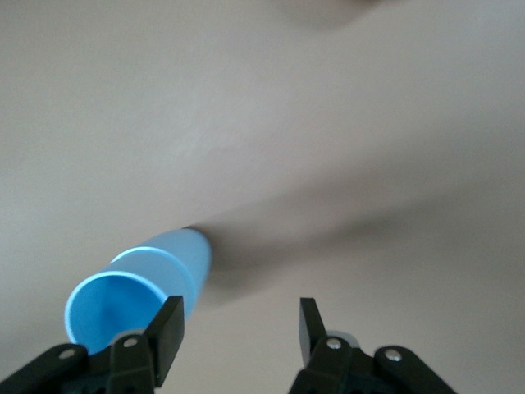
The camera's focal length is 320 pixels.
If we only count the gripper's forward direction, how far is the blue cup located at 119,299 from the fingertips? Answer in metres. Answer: I'd say 0.09 meters.
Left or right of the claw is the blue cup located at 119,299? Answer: Left, no doubt.
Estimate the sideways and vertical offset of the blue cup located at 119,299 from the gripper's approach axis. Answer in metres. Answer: You'd move 0.10 meters to the left and 0.03 meters down.
